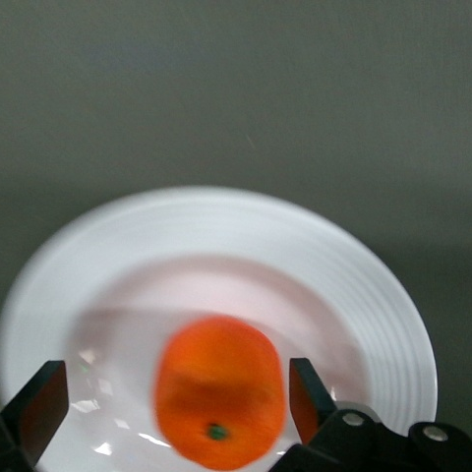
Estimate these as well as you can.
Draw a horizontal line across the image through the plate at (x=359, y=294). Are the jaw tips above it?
No.

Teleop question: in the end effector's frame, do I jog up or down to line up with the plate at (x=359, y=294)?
Up.

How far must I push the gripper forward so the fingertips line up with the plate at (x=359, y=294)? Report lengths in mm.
22 millimetres.

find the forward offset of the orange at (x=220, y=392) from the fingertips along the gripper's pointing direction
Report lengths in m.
0.006 metres.

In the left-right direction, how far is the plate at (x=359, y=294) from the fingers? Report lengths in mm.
Right: 85 millimetres.

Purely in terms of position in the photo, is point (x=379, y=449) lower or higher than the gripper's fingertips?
Lower.

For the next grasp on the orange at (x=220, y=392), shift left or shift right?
Right.

